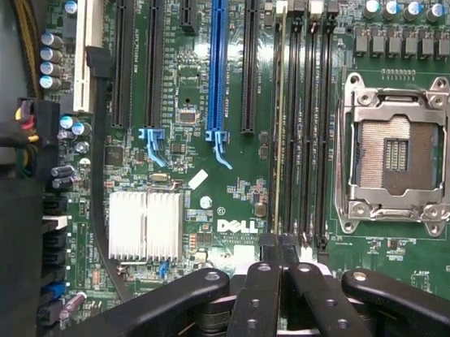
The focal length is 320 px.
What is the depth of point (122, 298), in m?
0.203
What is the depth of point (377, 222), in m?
0.207
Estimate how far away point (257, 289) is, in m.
0.094
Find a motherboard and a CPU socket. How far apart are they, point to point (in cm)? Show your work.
Motherboard: at (284, 97), depth ≈ 20.5 cm
CPU socket: at (395, 134), depth ≈ 20.4 cm
Gap in the image plane ≈ 7.5 cm
Depth gap = 20.5 - 20.4 = 0.1 cm
Total distance = √(gap in the image plane² + depth gap²) = √(7.5² + 0.1²) = 7.5 cm
